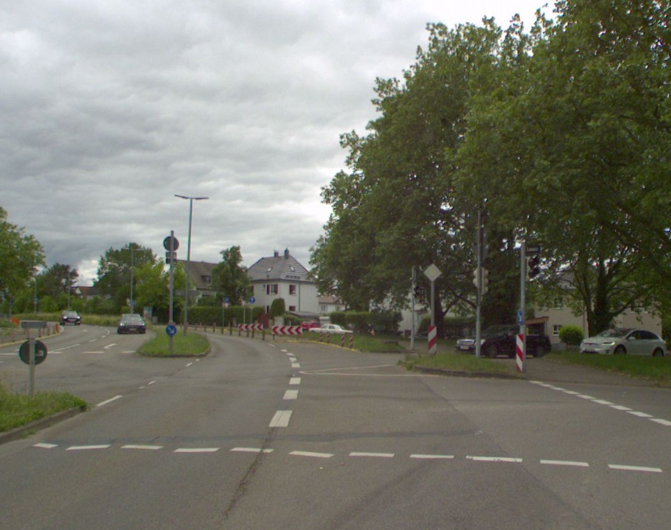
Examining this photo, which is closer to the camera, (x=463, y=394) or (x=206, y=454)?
(x=206, y=454)

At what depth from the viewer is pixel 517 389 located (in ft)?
41.7

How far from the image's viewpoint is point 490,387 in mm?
13115

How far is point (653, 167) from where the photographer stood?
15.1 metres

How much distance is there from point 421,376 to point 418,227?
19.0 m

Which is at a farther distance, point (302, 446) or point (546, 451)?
point (302, 446)

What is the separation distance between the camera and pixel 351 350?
1146 inches

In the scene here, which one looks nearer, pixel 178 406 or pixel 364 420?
pixel 364 420

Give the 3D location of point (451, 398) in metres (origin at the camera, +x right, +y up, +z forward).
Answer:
(2.18, -2.41, 11.11)

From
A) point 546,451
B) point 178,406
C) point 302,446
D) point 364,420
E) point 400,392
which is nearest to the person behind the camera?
point 546,451

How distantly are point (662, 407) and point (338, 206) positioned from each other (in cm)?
3959

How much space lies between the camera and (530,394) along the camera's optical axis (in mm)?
11955

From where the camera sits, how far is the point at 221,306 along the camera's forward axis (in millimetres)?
80990

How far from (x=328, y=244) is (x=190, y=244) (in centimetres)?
1046

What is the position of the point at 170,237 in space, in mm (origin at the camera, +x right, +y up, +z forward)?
(-6177, 970, 24955)

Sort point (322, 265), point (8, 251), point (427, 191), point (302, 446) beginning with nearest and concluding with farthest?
point (302, 446) → point (427, 191) → point (322, 265) → point (8, 251)

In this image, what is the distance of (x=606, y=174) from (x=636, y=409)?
410 inches

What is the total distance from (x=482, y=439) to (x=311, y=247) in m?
43.0

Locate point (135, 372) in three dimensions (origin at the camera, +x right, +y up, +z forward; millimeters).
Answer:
(-5390, -2976, 17688)

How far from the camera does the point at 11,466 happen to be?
22.5 feet

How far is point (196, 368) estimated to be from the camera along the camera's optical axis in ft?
62.5

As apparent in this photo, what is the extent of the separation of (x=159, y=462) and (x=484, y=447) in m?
3.61

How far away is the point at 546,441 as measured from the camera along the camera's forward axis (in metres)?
7.27
